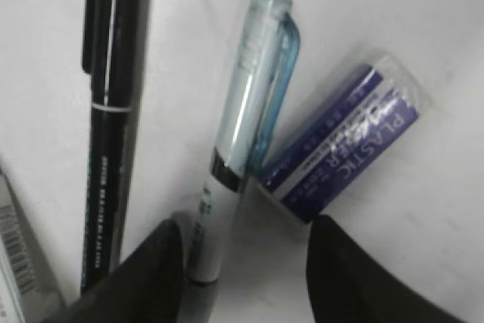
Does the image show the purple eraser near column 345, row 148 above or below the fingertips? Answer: above
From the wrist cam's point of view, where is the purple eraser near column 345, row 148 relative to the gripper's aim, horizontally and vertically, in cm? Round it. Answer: 3 cm right and 3 cm up
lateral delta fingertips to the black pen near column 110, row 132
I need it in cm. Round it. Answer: 3 cm left
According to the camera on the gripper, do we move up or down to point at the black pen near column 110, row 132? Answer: up
